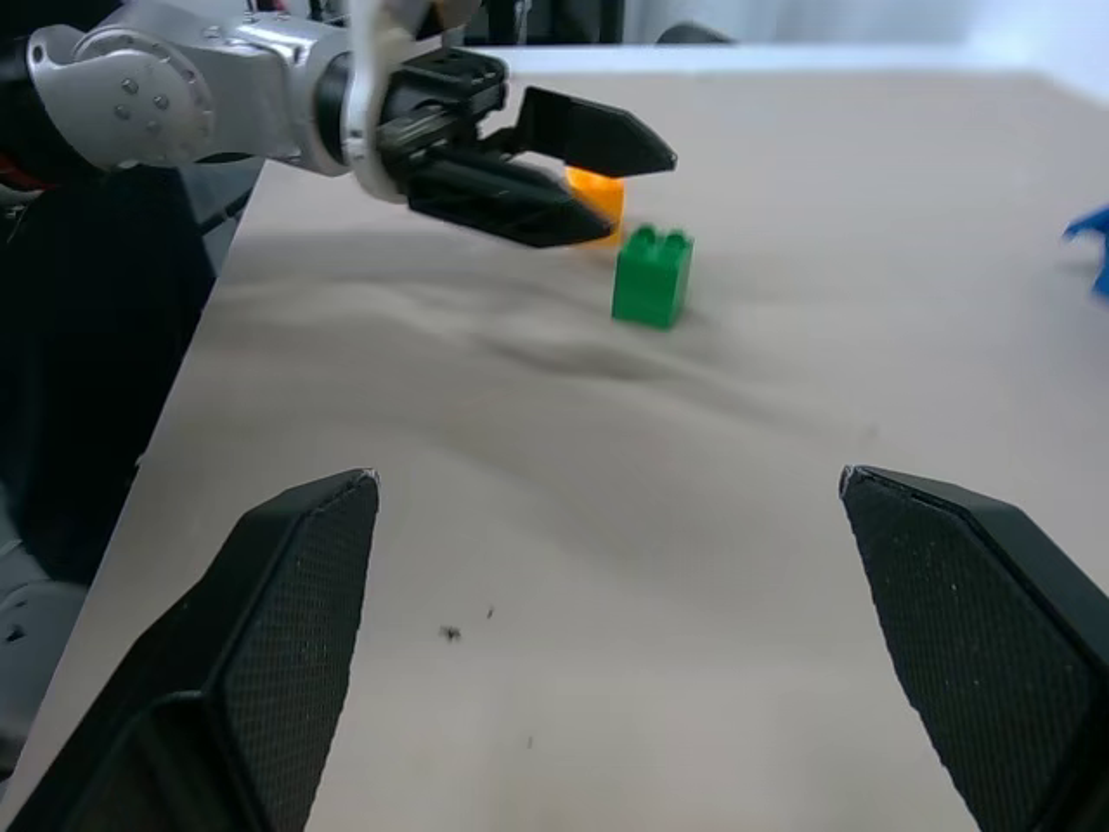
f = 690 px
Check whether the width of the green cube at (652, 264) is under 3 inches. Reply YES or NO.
YES
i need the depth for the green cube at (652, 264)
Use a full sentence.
The distance from the camera to the green cube at (652, 264) comes out to 13.0 inches.
